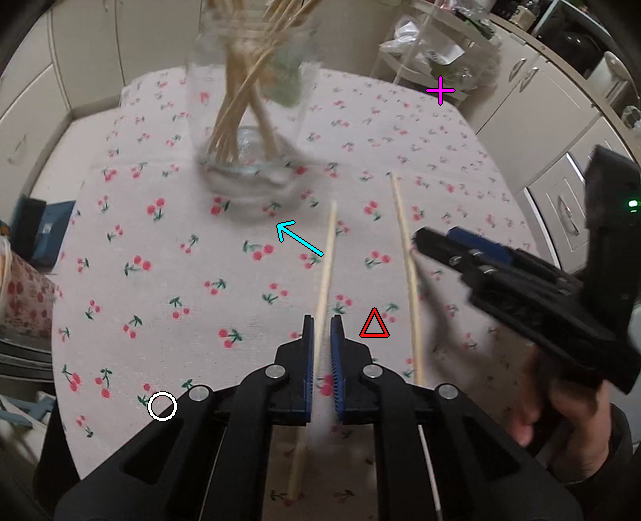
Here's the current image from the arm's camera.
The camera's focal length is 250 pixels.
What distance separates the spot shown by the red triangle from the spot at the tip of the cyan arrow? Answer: 8.8 centimeters
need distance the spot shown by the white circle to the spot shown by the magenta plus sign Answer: 108.9 centimeters
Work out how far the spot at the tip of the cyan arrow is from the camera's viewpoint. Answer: 16.0 centimeters
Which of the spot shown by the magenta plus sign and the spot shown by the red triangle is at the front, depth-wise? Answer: the spot shown by the red triangle
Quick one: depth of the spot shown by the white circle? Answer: 9.5 centimeters
